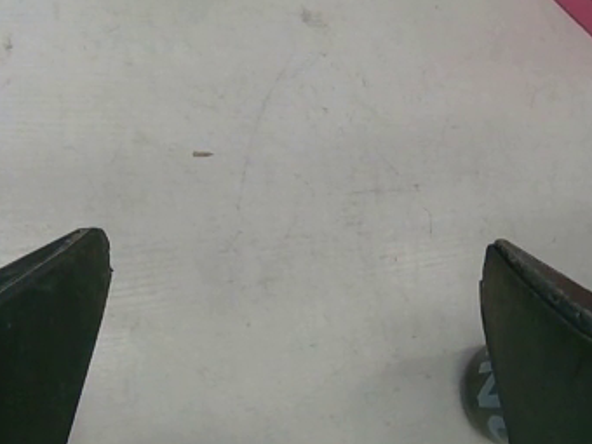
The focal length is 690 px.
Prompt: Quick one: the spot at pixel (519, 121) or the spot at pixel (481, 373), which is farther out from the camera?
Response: spot at pixel (519, 121)

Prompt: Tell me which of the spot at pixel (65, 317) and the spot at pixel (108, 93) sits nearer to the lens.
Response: spot at pixel (65, 317)

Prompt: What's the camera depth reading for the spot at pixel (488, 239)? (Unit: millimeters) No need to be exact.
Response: 470

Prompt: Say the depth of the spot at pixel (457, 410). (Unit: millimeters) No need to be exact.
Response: 430

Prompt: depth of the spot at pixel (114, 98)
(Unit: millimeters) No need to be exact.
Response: 398

